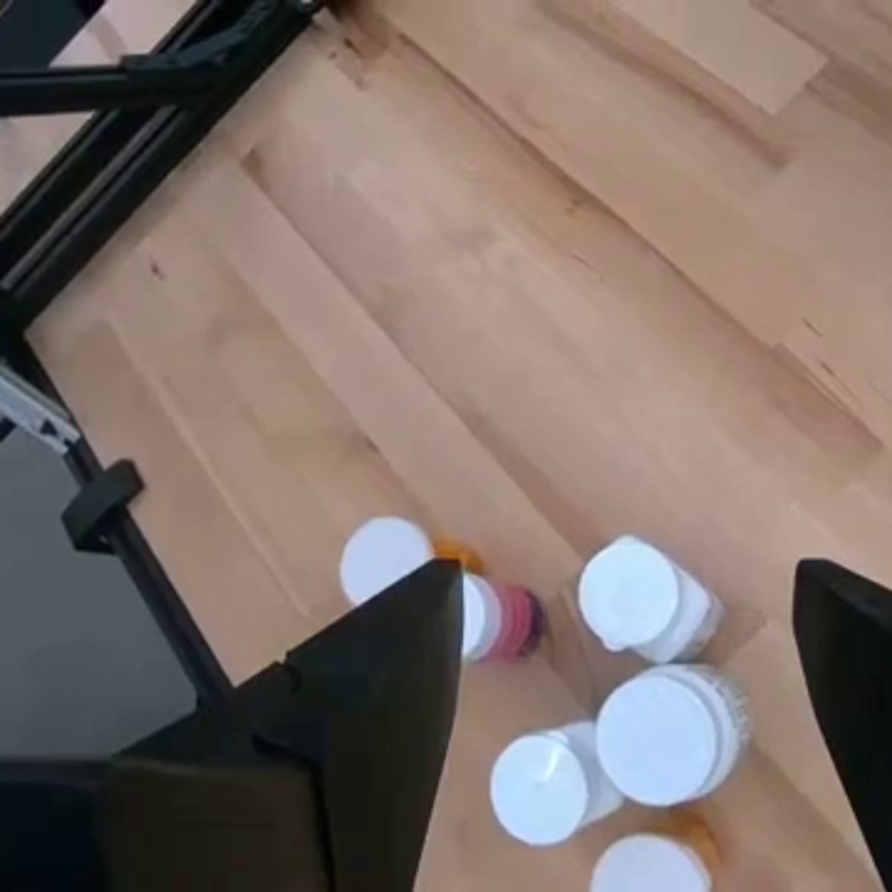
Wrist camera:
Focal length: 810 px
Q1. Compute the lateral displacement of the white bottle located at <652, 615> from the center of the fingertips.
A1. Right by 23 mm

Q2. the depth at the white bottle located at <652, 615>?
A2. 302 mm

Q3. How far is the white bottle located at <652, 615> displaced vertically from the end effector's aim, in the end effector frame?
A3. Down by 107 mm

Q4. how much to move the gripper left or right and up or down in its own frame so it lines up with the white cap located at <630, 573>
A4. Right by 15 mm, then down by 96 mm

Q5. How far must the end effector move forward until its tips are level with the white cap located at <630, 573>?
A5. 177 mm

